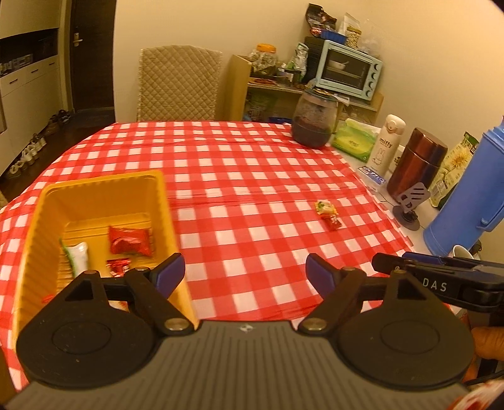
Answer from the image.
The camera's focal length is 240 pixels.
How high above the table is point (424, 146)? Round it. 7 inches.
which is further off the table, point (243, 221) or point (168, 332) Point (168, 332).
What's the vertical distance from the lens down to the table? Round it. 11 inches.
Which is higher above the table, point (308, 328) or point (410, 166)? Point (308, 328).
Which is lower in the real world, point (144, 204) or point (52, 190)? Point (144, 204).
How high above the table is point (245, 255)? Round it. 0 inches.
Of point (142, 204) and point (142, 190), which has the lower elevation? Point (142, 204).
